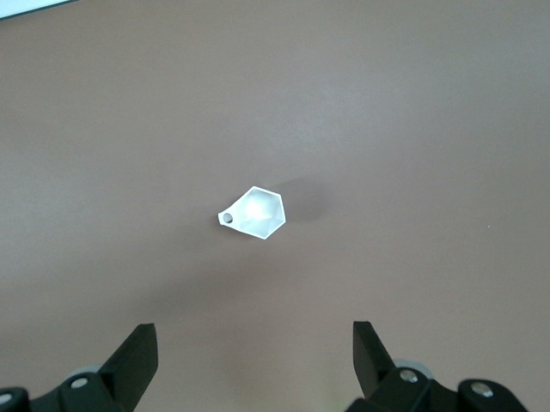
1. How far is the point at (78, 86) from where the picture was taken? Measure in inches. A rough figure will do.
Approx. 24 inches.
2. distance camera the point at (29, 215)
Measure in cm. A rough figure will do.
Approx. 63 centimetres.
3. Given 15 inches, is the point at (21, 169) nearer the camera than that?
Nope.
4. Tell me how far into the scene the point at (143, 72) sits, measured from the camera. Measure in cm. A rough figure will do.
Approx. 60 centimetres.
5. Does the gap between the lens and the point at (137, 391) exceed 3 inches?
Yep.
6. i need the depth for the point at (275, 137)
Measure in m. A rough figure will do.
Approx. 0.61 metres.
